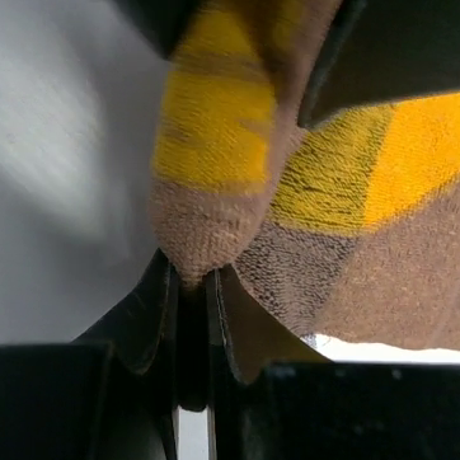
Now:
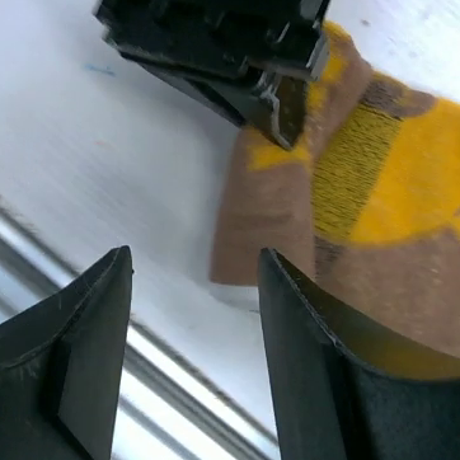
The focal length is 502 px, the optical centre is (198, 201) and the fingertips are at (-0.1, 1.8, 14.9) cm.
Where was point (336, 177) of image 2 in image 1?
[341, 145]
